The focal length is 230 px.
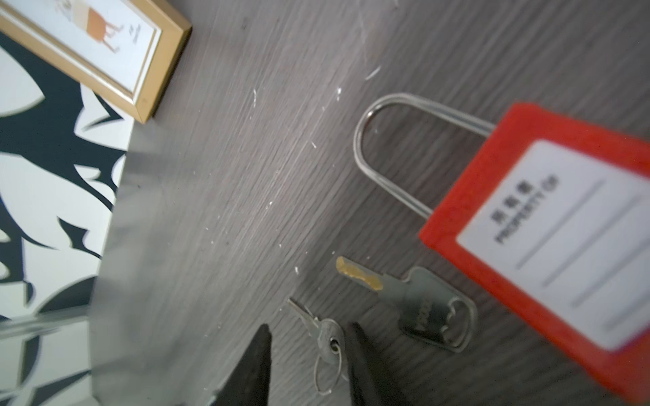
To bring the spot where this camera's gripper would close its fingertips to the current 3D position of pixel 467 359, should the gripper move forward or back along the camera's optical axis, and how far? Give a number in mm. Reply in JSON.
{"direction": "back", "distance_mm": 23}

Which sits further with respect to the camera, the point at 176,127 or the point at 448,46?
the point at 176,127

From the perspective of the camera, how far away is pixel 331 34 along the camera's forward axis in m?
0.115

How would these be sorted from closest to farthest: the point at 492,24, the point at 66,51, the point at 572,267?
the point at 572,267
the point at 492,24
the point at 66,51

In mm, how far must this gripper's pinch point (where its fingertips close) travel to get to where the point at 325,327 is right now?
16

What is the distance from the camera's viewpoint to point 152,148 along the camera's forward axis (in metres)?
0.311

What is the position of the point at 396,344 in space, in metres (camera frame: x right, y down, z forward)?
(0.033, 0.049, 0.086)

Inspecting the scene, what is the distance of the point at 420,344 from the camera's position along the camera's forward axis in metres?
0.081

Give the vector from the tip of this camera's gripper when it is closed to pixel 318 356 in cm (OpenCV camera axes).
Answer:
(0.5, 1.7, 1.5)

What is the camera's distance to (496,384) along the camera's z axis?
0.067 meters

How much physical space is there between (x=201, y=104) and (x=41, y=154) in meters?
0.414

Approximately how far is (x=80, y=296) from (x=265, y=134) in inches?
33.25

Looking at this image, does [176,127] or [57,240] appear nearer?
[176,127]

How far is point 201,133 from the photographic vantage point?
8.26 inches

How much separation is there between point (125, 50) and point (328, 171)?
29.3cm

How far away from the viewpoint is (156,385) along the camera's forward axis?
0.831 feet

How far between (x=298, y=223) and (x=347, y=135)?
4.9 cm

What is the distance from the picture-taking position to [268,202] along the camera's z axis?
0.141 metres

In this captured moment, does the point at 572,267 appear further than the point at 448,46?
No

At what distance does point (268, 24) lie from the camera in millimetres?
151

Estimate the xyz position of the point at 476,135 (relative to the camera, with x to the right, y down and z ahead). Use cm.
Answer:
(5.3, -2.1, 7.3)

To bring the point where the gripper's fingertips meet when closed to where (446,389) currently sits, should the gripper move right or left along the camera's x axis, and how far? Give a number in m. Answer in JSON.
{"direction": "right", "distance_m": 0.046}

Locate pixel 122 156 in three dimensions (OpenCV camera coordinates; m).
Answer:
(-0.383, -0.095, 0.466)

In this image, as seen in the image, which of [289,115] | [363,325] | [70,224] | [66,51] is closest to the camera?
[363,325]

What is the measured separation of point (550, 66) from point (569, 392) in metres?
0.080

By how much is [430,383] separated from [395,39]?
122mm

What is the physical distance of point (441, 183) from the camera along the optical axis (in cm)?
7.9
